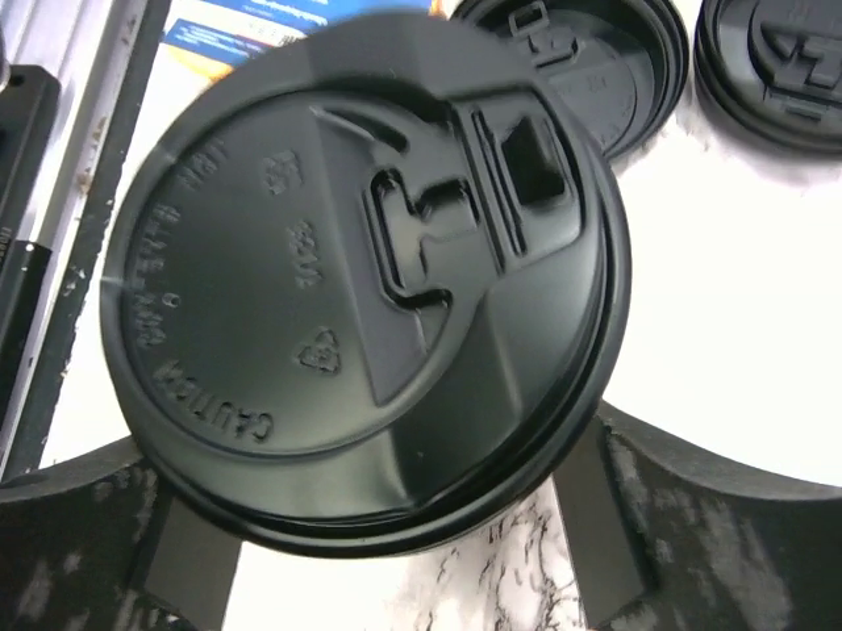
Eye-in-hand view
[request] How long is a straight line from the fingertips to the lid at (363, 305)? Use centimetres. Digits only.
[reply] 7.7
